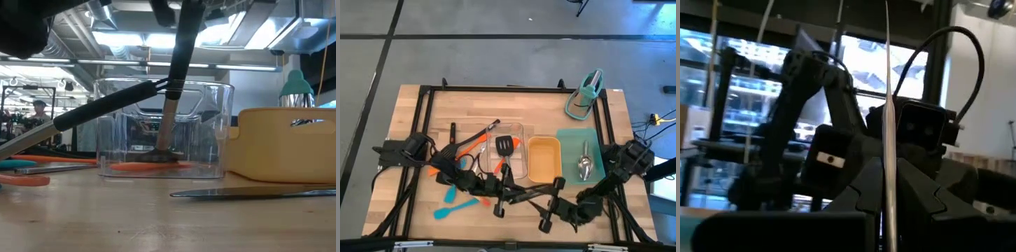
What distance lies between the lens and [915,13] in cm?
312.3

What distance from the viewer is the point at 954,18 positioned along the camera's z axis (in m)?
3.046

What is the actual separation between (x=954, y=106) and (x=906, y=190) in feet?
10.431

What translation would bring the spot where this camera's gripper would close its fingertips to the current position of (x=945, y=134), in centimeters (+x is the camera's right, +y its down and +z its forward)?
(7.9, -1.1, 11.3)

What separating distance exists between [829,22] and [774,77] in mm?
2348

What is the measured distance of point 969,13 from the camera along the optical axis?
2954mm

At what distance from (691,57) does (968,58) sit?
3.517 meters

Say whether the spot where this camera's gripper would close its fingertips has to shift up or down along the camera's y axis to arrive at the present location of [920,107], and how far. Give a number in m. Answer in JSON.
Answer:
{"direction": "up", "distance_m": 0.038}

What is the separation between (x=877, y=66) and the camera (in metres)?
3.206

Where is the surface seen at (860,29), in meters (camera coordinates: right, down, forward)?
(0.174, -1.328, 3.128)

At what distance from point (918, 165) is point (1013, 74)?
333.0 cm

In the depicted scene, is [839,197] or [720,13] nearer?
[839,197]

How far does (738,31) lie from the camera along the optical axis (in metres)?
3.036

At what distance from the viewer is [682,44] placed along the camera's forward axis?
2.913 m

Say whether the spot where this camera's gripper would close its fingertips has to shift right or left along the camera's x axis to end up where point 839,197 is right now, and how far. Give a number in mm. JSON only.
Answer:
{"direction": "left", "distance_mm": 21}

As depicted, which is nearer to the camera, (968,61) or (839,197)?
(839,197)

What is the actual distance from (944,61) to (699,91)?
318.5 centimetres

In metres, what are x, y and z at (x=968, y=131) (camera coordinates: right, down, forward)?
(1.608, 0.070, 2.894)

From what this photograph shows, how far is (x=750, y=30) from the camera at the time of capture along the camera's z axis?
119.88 inches

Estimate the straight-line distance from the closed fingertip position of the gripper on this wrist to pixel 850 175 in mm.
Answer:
105

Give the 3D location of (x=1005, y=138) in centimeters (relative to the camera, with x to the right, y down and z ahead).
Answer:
(210.0, 16.4, 285.8)

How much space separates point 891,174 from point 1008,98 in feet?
11.217

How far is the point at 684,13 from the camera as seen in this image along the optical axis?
2.880 metres

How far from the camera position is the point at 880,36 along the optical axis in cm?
313.8

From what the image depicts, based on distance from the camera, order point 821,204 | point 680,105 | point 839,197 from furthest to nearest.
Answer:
point 680,105 → point 821,204 → point 839,197

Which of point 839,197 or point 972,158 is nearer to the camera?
point 839,197

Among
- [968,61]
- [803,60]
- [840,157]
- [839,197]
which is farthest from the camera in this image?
[968,61]
